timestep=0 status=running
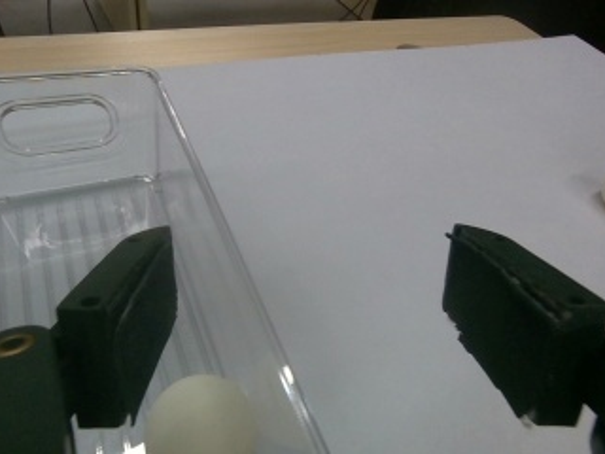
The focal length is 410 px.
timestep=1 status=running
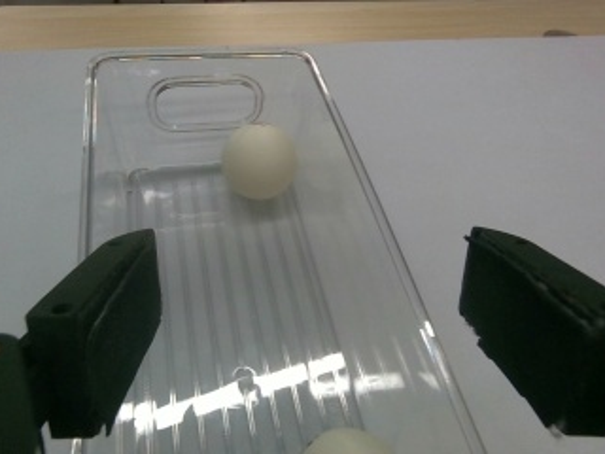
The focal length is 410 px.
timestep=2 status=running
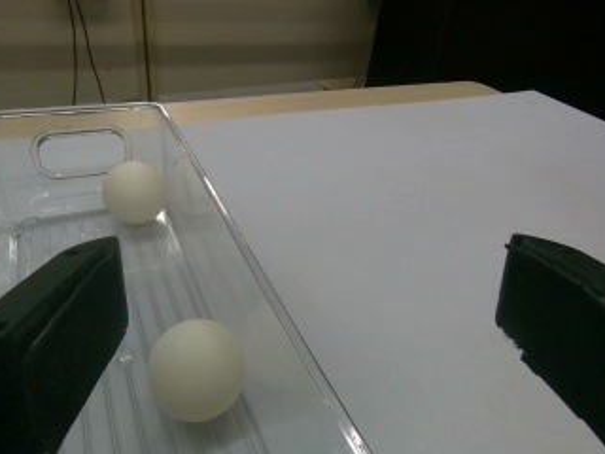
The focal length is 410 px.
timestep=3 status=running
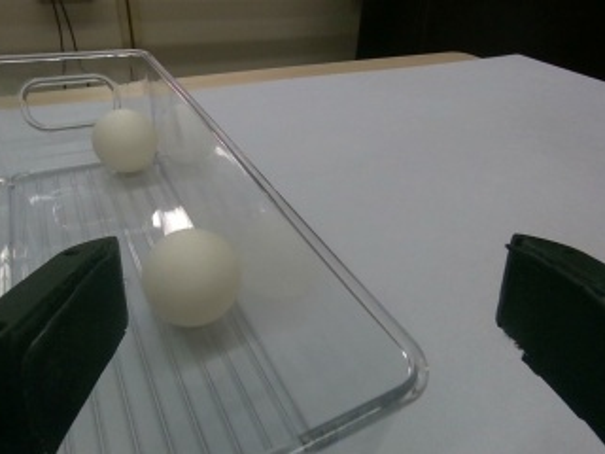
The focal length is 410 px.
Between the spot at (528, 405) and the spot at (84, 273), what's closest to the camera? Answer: The spot at (84, 273) sits closer.
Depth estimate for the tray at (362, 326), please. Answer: Maybe 19 cm.
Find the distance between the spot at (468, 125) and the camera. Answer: 40 cm.
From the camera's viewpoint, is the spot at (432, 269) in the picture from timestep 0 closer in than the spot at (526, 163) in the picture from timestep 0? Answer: Yep
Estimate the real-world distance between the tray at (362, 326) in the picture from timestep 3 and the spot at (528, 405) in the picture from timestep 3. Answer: 7 cm
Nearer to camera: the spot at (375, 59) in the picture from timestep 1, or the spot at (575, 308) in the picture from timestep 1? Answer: The spot at (575, 308) in the picture from timestep 1 is closer.
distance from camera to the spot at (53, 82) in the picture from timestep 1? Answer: Roughly 26 cm.
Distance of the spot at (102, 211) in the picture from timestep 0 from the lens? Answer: The depth is 23 cm.
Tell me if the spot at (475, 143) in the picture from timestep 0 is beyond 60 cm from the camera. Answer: Nope
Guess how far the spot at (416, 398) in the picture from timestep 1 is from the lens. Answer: The camera is 19 cm from the spot at (416, 398) in the picture from timestep 1.
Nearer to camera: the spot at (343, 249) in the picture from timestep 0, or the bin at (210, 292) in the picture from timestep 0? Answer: The bin at (210, 292) in the picture from timestep 0 is closer.
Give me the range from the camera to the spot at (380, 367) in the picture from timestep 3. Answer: Somewhere near 18 cm.
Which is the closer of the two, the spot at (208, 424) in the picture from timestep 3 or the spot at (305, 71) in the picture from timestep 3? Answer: I'd say the spot at (208, 424) in the picture from timestep 3.
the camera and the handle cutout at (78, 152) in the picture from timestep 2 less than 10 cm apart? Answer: Nope
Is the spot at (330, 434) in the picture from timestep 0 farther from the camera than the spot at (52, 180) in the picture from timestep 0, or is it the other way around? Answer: The spot at (52, 180) in the picture from timestep 0, it's more distant.
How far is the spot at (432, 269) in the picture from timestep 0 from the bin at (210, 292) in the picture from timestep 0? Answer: Close to 13 cm.
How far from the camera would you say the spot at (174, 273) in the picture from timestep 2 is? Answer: It's 24 cm away.
